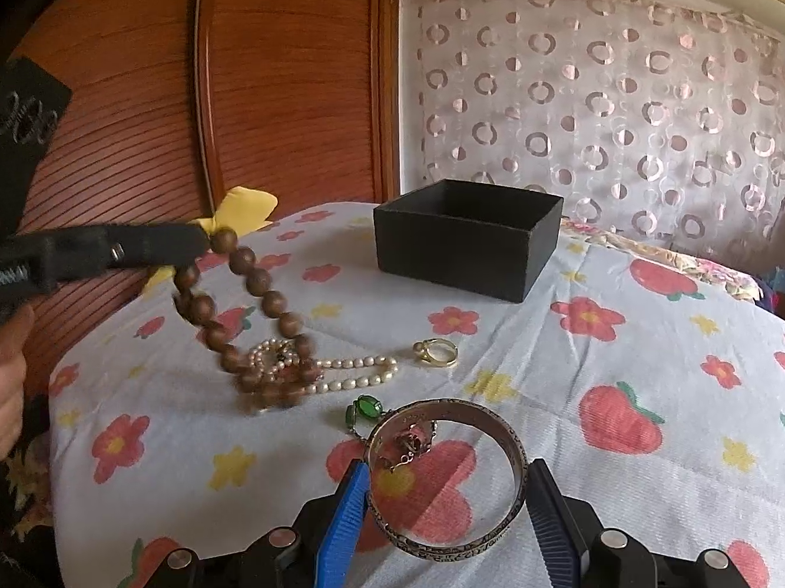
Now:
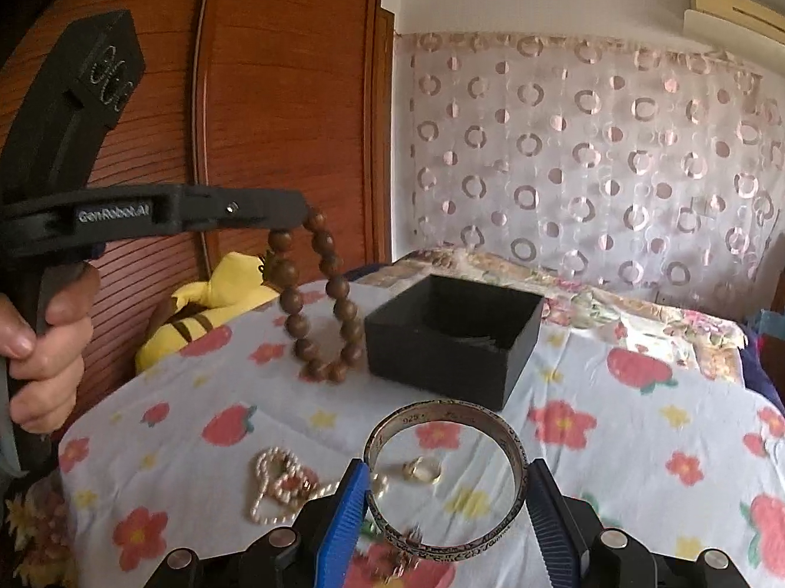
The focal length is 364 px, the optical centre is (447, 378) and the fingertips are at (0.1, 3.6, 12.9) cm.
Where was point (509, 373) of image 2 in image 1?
[530, 265]
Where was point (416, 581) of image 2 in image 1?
[427, 469]
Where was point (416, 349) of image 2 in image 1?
[429, 236]
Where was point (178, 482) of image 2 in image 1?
[166, 385]
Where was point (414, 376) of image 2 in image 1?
[427, 268]
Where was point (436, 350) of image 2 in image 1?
[451, 235]
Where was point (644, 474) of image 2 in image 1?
[681, 371]
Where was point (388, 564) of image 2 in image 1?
[394, 450]
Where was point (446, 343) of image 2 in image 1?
[461, 226]
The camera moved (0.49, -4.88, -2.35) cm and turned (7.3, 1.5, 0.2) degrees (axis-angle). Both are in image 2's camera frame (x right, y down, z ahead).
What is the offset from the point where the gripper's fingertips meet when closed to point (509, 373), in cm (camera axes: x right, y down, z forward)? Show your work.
In image 1: (530, 265)
Lens distortion: too large to triangulate
Depth by eye ~ 27.1 cm
Right of the camera = (x - centre x) * depth / focal length = (509 - 447) * 27.1 / 364 = 4.6 cm
Down from the camera = (y - centre y) * depth / focal length = (373 - 378) * 27.1 / 364 = -0.4 cm
From the fingertips = (right, down, depth) - fingertips = (4.6, -0.4, 27.1) - (0.1, 3.6, 12.9) = (4.5, -4.0, 14.2) cm
Would the fingertips close on that exact spot? no
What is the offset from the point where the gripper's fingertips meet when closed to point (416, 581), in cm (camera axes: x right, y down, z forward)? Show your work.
In image 1: (427, 469)
Lens distortion: too large to triangulate
Depth by eye ~ 17.1 cm
Right of the camera ~ -1.7 cm
Down from the camera ~ 10.8 cm
From the fingertips = (right, down, depth) - fingertips = (-1.7, 10.8, 17.1) - (0.1, 3.6, 12.9) = (-1.8, 7.2, 4.2) cm
Would the fingertips close on that exact spot? no
